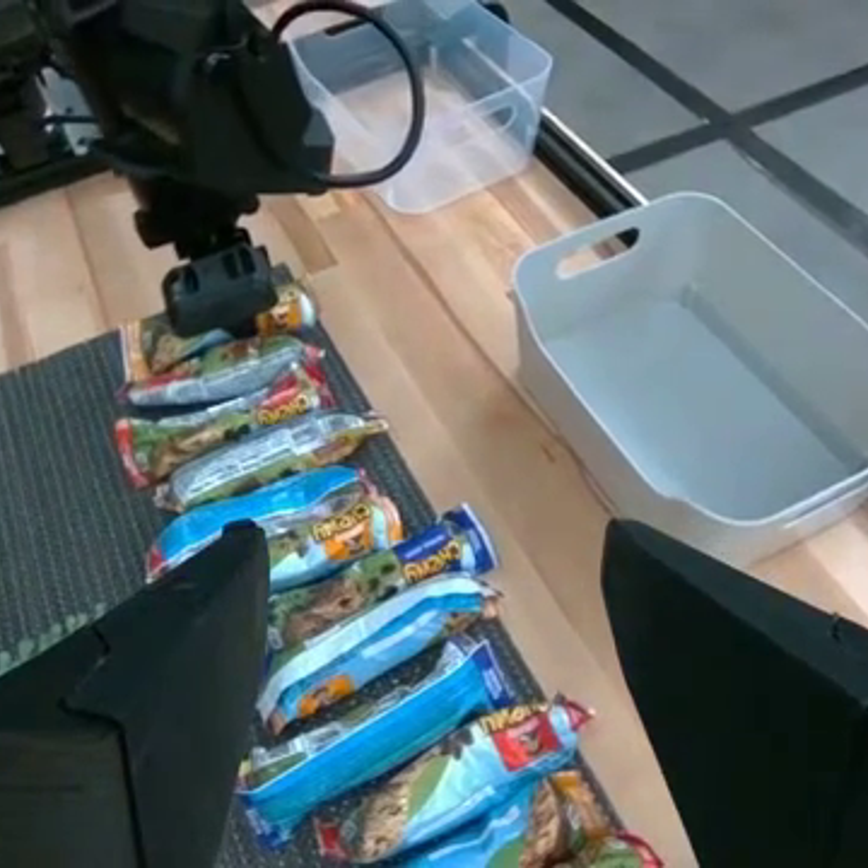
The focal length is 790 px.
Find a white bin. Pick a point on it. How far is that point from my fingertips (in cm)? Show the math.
Where the fingertips would meet: at (453, 560), depth: about 10.9 cm
White bin: at (739, 408), depth: about 45.9 cm
Forward = object depth - fingertip depth = 45.9 - 10.9 = 35.0 cm
Right of the fingertips: about 20.2 cm
Down from the fingertips: about -2.9 cm
Distance = sqrt(forward^2 + right^2 + down^2) = sqrt(35.0^2 + 20.2^2 + (-2.9)^2) = 40.5 cm
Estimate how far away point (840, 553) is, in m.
0.406
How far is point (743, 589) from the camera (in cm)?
8.4
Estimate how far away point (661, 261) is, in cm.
48.9
